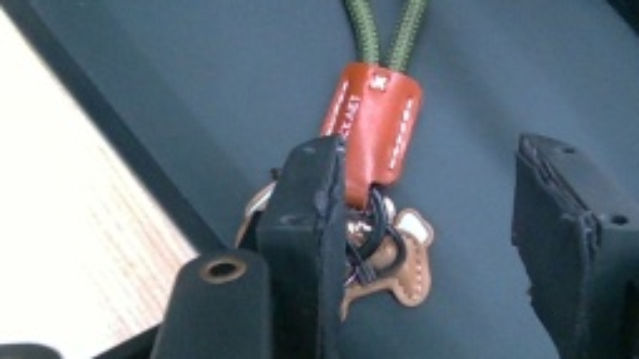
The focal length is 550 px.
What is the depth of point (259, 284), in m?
0.068
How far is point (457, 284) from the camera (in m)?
0.163
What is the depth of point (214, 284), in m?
0.068
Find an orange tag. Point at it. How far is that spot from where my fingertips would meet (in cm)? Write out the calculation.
Where the fingertips would meet: at (427, 189), depth ≈ 11.2 cm
Orange tag: at (377, 101), depth ≈ 16.4 cm
Forward = object depth - fingertip depth = 16.4 - 11.2 = 5.2 cm
Right of the fingertips ≈ -1.1 cm
Down from the fingertips ≈ -2.3 cm
Distance = √(forward² + right² + down²) = √(5.2² + (-1.1)² + (-2.3)²) = 5.8 cm
